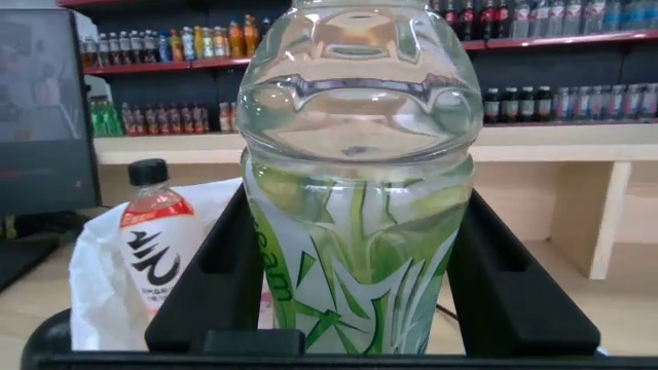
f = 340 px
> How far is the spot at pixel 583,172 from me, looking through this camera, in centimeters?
45.3 cm.
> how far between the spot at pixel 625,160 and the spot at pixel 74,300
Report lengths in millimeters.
588 mm.
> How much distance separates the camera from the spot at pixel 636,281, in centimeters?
43.4 cm.
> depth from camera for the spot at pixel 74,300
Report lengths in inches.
11.5 in.
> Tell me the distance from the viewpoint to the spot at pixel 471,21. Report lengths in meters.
1.795 m.
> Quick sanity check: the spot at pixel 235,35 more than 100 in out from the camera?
No.
